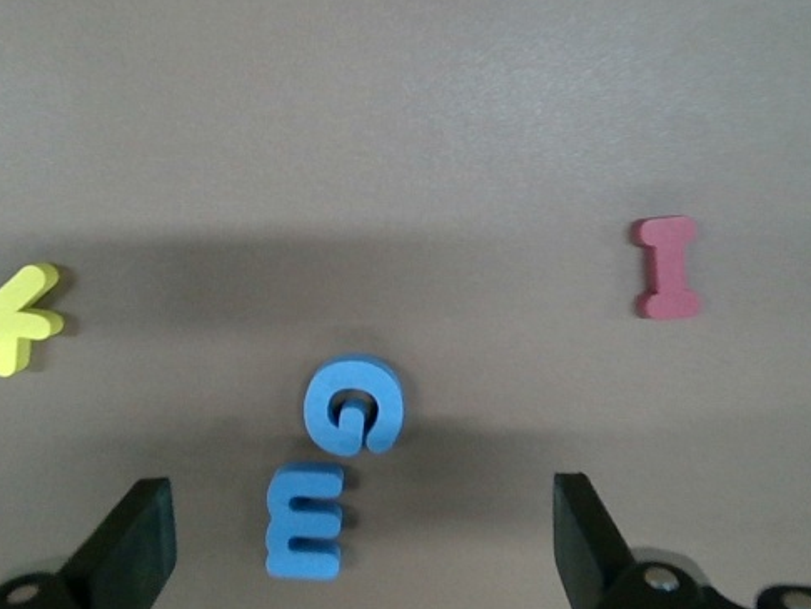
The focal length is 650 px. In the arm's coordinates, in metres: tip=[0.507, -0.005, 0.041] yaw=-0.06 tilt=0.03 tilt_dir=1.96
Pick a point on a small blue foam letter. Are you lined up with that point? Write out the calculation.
Small blue foam letter: at (361, 422)
Going straight down, the gripper lands at: (373, 431)
Gap right in the picture ~ -0.004 m
Gap up in the picture ~ 0.003 m
Picture right, in the arm's axes = (cos(yaw), sin(yaw)) = (cos(-0.06), sin(-0.06)) = (0.998, -0.060)
Picture up, in the arm's axes = (-sin(yaw), cos(yaw)) = (0.060, 0.998)
Move = gap right * picture right + gap up * picture up = -0.004 * (0.998, -0.060) + 0.003 * (0.060, 0.998) = (-0.004, 0.003) m
New position = tip + move = (0.507, -0.005) + (-0.004, 0.003) = (0.503, -0.002) m
Length of the move = sqrt((-0.004)**2 + 0.003**2) = 0.005 m
Lined up (within 0.02 m)? 0.005 < 0.02, so yes
